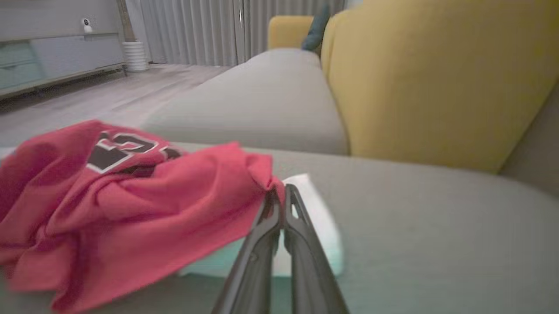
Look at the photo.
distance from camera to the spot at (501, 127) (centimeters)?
39.2 centimeters
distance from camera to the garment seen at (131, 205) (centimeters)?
13.0 centimeters
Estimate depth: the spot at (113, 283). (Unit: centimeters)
13.2 centimeters
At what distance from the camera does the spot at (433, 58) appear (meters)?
0.351 meters
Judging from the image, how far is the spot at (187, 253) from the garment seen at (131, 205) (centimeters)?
4.5 centimeters
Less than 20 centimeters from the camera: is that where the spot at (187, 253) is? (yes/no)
Yes
